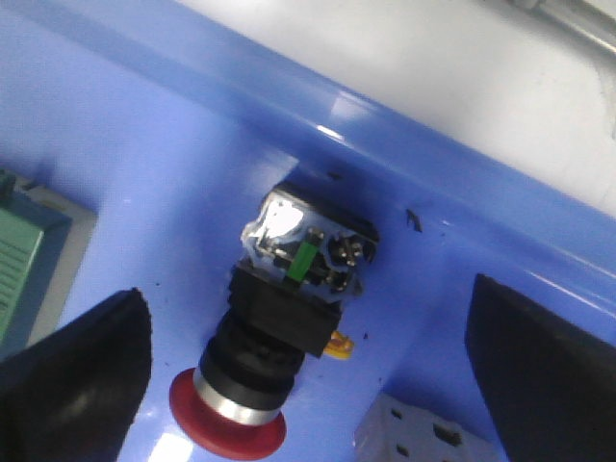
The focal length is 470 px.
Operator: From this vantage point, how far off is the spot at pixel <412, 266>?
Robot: 16 cm
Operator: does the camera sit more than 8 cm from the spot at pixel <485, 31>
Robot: Yes
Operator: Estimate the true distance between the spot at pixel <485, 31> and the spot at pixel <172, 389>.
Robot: 15 cm
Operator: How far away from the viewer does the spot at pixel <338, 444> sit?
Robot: 17 cm
